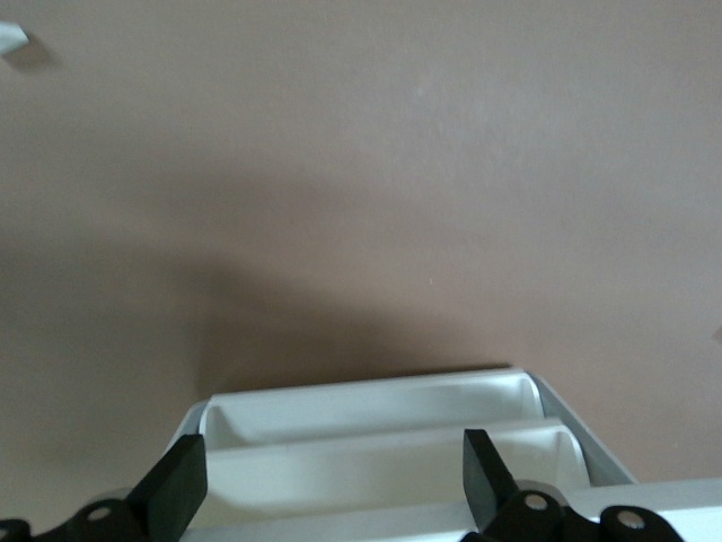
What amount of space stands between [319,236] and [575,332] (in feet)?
0.729

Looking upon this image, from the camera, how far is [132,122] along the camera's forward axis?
284 millimetres

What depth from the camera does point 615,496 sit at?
0.173 m

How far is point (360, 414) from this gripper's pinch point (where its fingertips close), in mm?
184

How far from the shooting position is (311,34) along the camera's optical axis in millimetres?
277

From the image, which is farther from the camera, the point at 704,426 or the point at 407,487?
the point at 704,426

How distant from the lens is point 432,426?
34.1 cm

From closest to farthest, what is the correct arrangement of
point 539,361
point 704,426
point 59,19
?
point 59,19 → point 539,361 → point 704,426

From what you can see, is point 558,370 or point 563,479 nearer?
point 563,479

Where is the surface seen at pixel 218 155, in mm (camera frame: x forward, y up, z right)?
(295, 82, -99)

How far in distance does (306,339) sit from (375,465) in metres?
0.108

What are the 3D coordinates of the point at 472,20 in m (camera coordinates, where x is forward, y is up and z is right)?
(0.282, 0.165, 0.070)

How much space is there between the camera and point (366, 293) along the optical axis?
333mm

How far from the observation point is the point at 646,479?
16.09 inches

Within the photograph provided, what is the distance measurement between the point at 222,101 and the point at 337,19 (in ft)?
0.296

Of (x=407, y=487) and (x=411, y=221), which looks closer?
(x=407, y=487)

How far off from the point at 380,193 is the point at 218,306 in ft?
0.482

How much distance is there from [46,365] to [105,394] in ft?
0.155

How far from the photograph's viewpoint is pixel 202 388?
34.7 cm

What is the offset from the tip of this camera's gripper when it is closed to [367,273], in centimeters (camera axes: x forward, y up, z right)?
(16.4, 6.4, 1.2)

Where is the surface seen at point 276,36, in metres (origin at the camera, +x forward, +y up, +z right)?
(0.276, 0.152, -0.056)

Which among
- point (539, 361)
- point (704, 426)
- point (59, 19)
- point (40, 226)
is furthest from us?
point (704, 426)

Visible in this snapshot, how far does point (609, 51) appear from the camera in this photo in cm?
29.4

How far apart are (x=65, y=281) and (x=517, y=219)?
1.091ft

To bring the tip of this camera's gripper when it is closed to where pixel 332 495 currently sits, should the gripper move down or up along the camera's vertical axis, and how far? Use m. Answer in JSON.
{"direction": "down", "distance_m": 0.081}

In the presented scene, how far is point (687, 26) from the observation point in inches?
11.52

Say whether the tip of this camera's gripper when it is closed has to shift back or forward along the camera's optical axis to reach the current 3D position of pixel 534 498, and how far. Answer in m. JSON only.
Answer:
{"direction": "back", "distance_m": 0.060}
